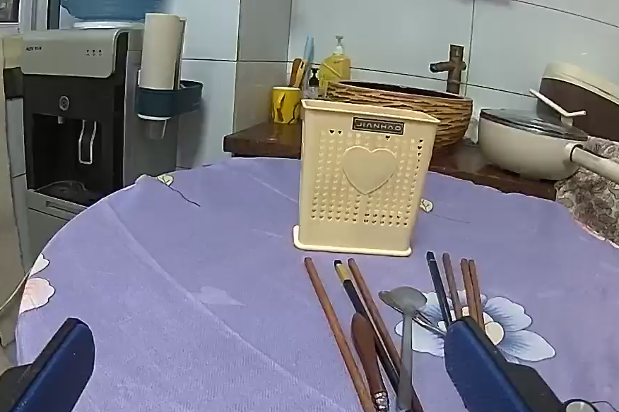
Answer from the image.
- breadth of the cream utensil holder (cm): 13
